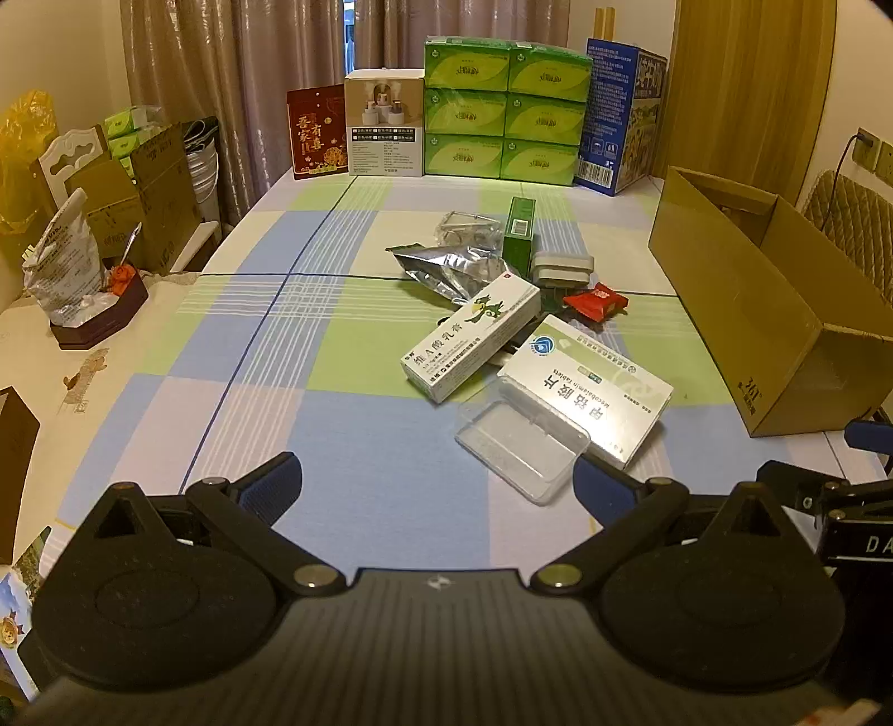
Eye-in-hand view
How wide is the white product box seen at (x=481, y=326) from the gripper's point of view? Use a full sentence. From the image, the width of the white product box seen at (x=481, y=326) is estimated at 1.8 inches.
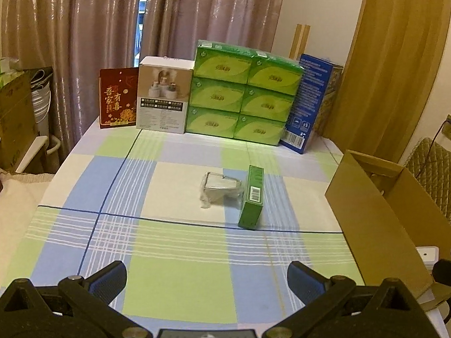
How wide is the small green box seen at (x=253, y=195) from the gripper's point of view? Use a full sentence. From the image, the width of the small green box seen at (x=253, y=195) is estimated at 1.3 inches.
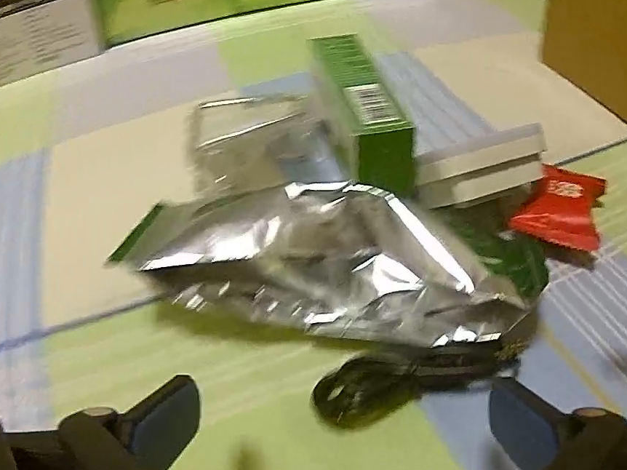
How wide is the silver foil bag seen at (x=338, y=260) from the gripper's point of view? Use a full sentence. From the image, the width of the silver foil bag seen at (x=338, y=260) is estimated at 2.5 inches.
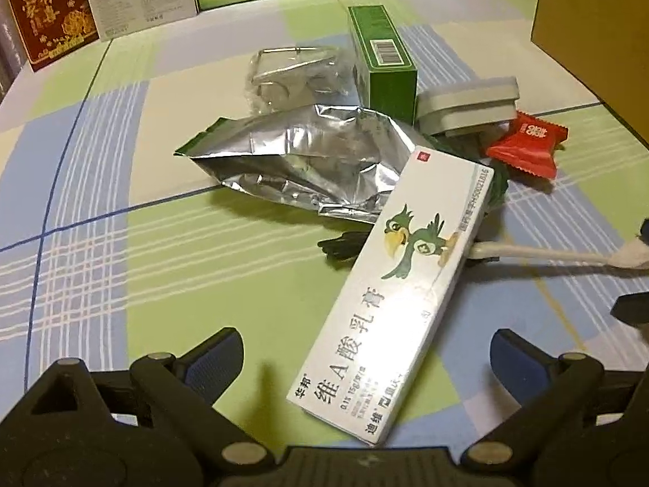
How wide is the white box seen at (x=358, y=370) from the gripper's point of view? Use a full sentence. From the image, the width of the white box seen at (x=358, y=370) is estimated at 1.5 inches.
